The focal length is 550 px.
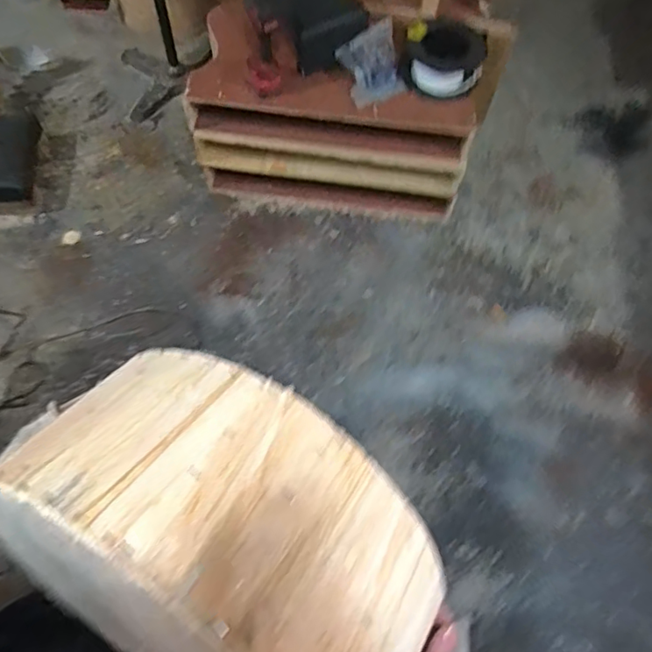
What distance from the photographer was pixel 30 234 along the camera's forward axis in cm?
167.6

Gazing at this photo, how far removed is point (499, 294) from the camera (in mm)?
1643

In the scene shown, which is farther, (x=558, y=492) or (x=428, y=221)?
(x=428, y=221)

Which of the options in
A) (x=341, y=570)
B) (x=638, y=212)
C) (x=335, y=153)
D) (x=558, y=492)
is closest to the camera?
(x=341, y=570)

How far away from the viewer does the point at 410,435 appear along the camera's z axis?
1.456 m

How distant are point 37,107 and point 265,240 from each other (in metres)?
0.988

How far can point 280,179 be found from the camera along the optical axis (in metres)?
1.684

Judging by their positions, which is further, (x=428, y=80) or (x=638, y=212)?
(x=638, y=212)

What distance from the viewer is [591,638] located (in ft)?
4.066

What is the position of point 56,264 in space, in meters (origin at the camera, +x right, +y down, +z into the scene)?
(-0.778, -0.178, 1.593)

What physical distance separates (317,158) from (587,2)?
1.564 m

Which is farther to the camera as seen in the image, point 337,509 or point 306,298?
point 306,298

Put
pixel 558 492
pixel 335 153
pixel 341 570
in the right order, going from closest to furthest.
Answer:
pixel 341 570
pixel 558 492
pixel 335 153

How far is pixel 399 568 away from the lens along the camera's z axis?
13.91 inches

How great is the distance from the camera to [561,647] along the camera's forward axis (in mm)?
1241

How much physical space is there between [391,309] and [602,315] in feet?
2.033

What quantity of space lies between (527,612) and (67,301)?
1427 millimetres

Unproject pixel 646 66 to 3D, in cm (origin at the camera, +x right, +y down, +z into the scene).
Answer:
(121.0, -98.2, 208.4)

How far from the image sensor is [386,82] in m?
1.466

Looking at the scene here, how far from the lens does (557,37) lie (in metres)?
2.001

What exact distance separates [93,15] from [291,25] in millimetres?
965

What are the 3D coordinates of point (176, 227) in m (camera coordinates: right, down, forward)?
(-0.456, -0.301, 1.684)

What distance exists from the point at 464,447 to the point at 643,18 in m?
2.064
